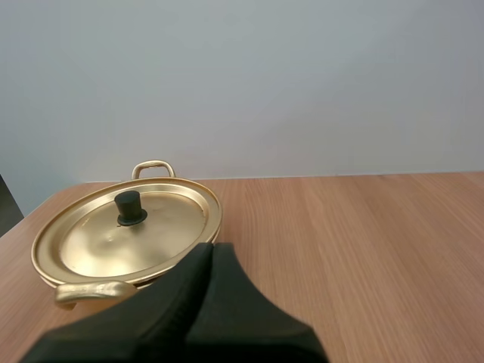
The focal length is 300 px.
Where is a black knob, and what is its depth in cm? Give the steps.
Location: (130, 209)
Opposite edges: (128, 190), (133, 225)
Size in pixels = √((133 − 128)² + (225 − 190)²) = 35 px
True size ≈ 3.1 cm
Distance from the camera = focal length × true size ÷ size in pixels = 300 × 3.1 ÷ 35 = 26.6 cm
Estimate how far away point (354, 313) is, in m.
0.260
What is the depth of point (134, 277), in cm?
21.2
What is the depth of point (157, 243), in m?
0.246
